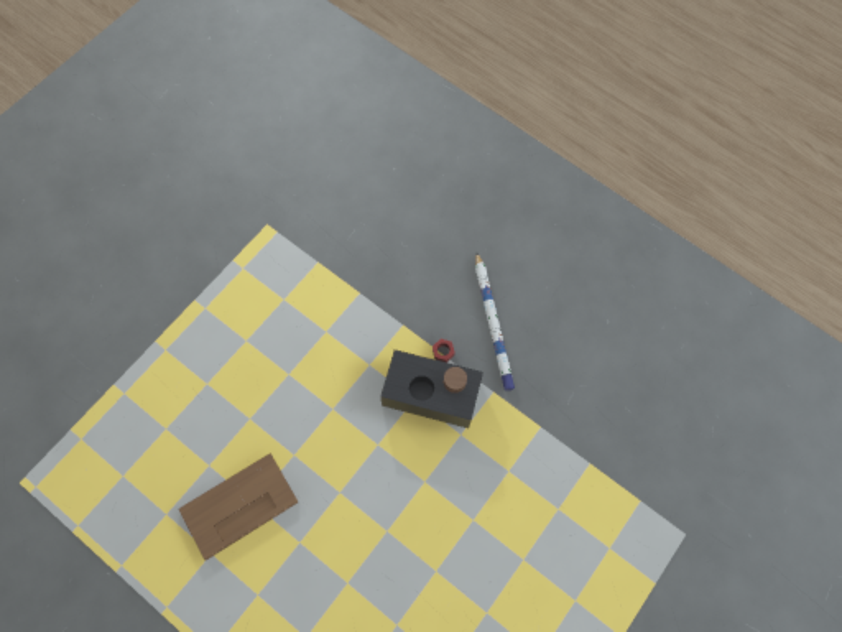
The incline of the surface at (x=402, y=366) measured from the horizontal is 0 degrees.
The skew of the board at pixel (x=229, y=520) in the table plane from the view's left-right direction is 33 degrees.
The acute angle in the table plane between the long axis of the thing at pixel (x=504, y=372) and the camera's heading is 13 degrees.
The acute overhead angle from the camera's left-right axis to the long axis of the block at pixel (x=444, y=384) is 15 degrees.
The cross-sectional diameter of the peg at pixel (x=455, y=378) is 0.02 m.
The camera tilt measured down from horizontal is 69 degrees.
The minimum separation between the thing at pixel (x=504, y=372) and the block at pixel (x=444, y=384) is 0.02 m.
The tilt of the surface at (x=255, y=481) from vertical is 90 degrees.
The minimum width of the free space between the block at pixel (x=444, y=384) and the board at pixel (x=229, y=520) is 0.11 m.
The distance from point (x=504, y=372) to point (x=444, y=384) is 0.07 m.
